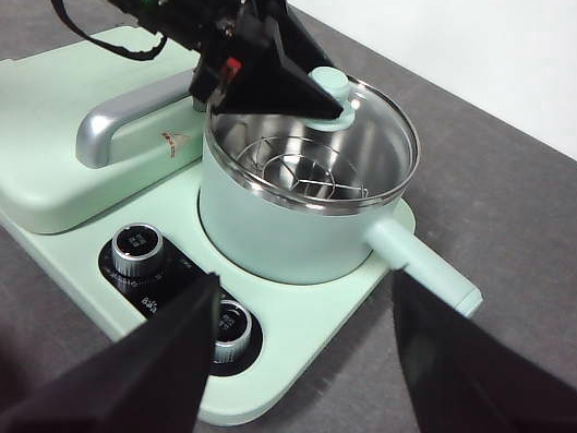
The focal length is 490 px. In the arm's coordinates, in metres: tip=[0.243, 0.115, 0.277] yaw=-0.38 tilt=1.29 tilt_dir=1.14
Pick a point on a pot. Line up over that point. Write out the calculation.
Pot: pixel (322, 223)
Spot straight below the gripper: below the picture
Gap right in the picture ≈ 0.033 m
Gap up in the picture ≈ 0.152 m
Picture right, in the arm's axes = (cos(yaw), sin(yaw)) = (cos(-0.38), sin(-0.38)) = (0.929, -0.371)
Picture up, in the arm's axes = (-sin(yaw), cos(yaw)) = (0.371, 0.929)
Move = gap right · picture right + gap up · picture up = 0.033 · (0.929, -0.371) + 0.152 · (0.371, 0.929) = (0.087, 0.129) m
Goal = tip + move = (0.243, 0.115) + (0.087, 0.129) = (0.330, 0.244) m
Length of the move = √(0.087² + 0.129²) = 0.156 m
Lined up to begin with (within 0.02 m)? 0.156 ≥ 0.02, so no
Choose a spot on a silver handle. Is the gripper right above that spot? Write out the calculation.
Silver handle: pixel (130, 106)
Spot straight below the gripper: below the picture
Gap right in the picture ≈ -0.110 m
Gap up in the picture ≈ 0.231 m
Picture right, in the arm's axes = (cos(yaw), sin(yaw)) = (cos(-0.38), sin(-0.38)) = (0.929, -0.371)
Picture up, in the arm's axes = (-sin(yaw), cos(yaw)) = (0.371, 0.929)
Move = gap right · picture right + gap up · picture up = -0.110 · (0.929, -0.371) + 0.231 · (0.371, 0.929) = (-0.016, 0.255) m
Goal = tip + move = (0.243, 0.115) + (-0.016, 0.255) = (0.227, 0.370) m
Length of the move = √((-0.016)² + 0.255²) = 0.256 m
Lined up (within 0.02 m)? 0.256 ≥ 0.02, so no
